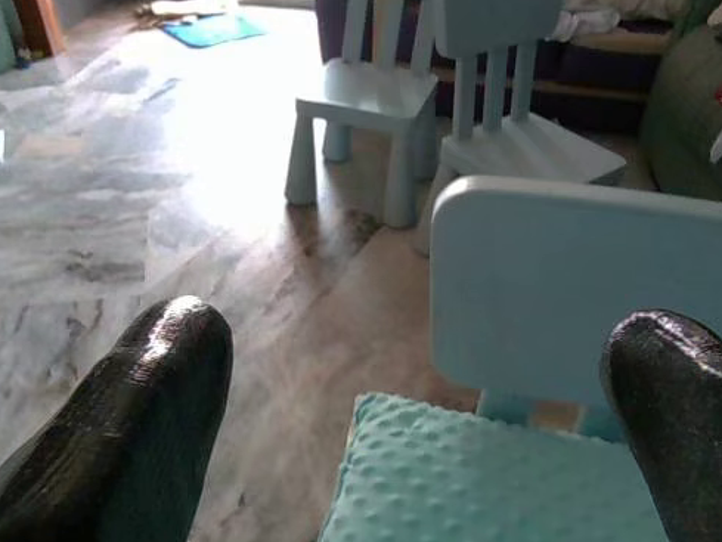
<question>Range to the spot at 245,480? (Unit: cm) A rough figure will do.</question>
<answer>~97 centimeters.</answer>
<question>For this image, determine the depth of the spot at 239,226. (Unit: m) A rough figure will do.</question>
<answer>~1.49 meters.</answer>
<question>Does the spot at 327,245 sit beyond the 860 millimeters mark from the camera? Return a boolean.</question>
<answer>True</answer>
